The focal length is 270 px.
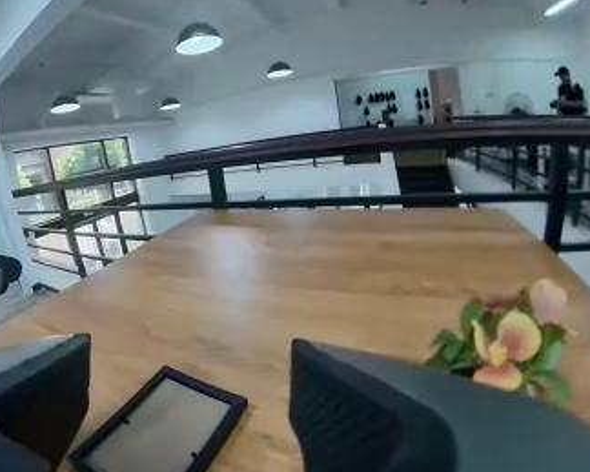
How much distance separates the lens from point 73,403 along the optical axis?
0.059 m

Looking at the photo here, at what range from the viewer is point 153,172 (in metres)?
1.151

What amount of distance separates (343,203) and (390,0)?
5.516 m

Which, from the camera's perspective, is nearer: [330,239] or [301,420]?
[301,420]

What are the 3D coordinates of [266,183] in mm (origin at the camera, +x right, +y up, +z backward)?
(-597, 1180, -6185)

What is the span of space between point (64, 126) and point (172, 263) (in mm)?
5119

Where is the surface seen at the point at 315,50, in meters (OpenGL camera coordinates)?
(0.658, 3.656, -5.061)

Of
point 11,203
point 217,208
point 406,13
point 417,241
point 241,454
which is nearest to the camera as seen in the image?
point 241,454

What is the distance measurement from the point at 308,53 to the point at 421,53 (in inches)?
88.21

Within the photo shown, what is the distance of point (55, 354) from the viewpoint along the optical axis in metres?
0.054

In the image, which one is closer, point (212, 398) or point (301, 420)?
point (301, 420)

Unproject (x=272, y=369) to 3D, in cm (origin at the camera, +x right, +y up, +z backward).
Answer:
(-1.9, -15.8, -32.2)

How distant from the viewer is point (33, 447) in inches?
1.54

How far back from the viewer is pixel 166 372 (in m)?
0.286

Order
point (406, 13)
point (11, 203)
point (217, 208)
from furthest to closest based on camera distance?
1. point (406, 13)
2. point (11, 203)
3. point (217, 208)

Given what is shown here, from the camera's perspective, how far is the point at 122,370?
29.0 cm

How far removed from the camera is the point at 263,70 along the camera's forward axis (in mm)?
5294

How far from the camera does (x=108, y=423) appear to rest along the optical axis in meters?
0.209

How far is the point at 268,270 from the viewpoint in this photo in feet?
1.817

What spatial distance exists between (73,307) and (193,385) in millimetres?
330

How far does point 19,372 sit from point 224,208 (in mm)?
1057

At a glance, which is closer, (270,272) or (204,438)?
(204,438)

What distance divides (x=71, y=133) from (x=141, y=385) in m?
5.527
